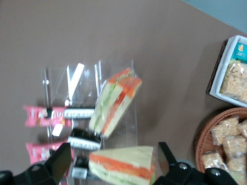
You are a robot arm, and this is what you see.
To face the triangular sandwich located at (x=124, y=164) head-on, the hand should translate 0.7 cm right and 9.1 cm down.
